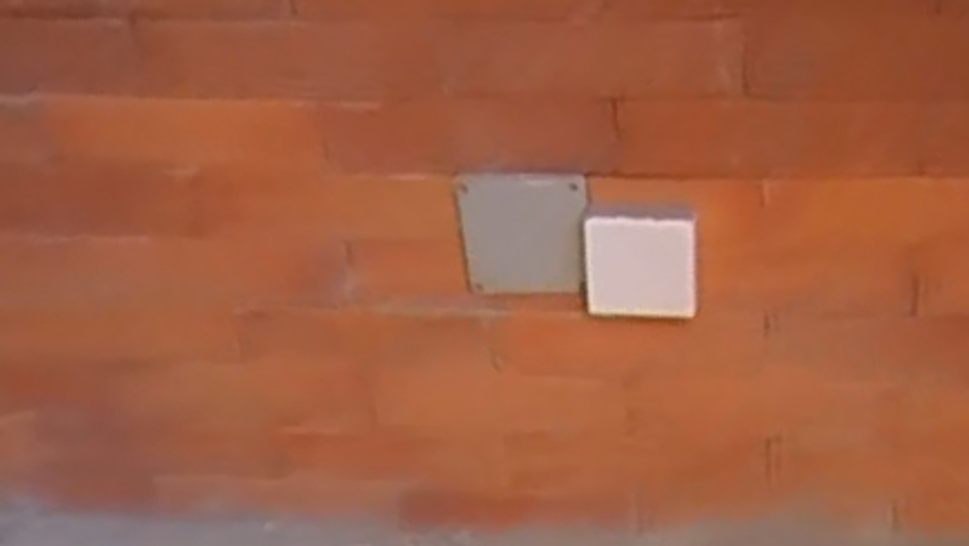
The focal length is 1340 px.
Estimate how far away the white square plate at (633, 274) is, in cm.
106.0
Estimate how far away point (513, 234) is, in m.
1.065
